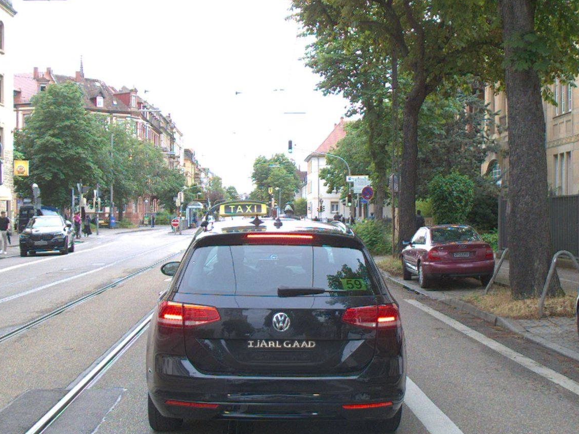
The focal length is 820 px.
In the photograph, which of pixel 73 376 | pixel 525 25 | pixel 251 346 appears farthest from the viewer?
pixel 525 25

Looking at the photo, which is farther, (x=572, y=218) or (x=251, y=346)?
(x=572, y=218)

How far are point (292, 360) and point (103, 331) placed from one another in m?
6.54

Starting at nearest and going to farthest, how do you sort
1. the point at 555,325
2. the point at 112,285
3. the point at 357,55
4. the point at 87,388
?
1. the point at 87,388
2. the point at 555,325
3. the point at 112,285
4. the point at 357,55

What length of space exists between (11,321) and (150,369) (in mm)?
4781

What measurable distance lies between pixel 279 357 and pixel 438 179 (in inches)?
1300

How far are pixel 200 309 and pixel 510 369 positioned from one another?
4.89 m

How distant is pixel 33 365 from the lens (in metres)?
8.36

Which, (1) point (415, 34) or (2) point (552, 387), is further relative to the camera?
(1) point (415, 34)

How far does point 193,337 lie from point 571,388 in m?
4.36

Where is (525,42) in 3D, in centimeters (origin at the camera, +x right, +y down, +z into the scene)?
(392, -277, 1374)

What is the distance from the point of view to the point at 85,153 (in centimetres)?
7560

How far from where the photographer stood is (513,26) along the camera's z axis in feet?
45.5

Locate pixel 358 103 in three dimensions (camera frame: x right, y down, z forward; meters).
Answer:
(3.18, -4.99, 37.94)

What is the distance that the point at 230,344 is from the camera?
497 centimetres

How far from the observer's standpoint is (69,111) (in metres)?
75.2

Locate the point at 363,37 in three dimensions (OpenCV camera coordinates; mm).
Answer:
(2534, -5853, 28192)

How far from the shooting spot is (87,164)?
75.2 meters

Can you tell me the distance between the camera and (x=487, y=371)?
8.72 metres

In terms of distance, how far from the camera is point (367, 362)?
202 inches

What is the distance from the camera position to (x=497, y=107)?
145ft

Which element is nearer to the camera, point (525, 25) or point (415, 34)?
point (525, 25)

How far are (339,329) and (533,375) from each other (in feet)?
14.4
